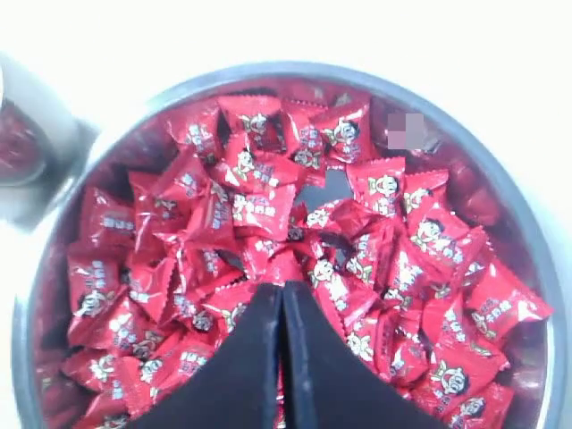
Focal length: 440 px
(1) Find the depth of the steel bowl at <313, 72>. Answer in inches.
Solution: 8.2 in
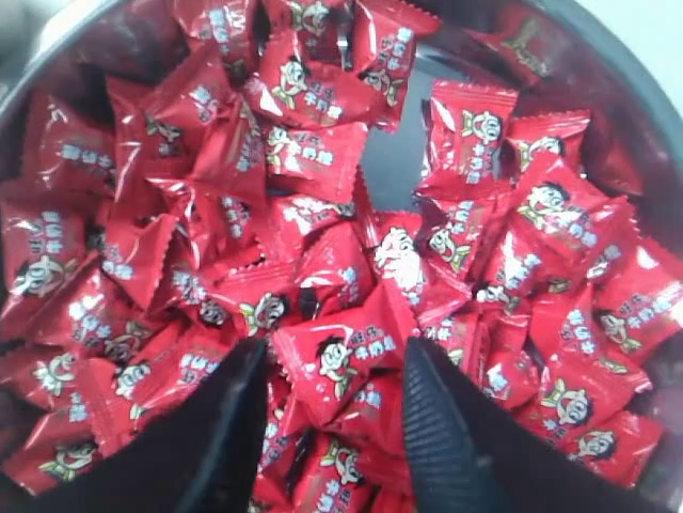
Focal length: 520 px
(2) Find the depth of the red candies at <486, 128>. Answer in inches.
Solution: 6.9 in
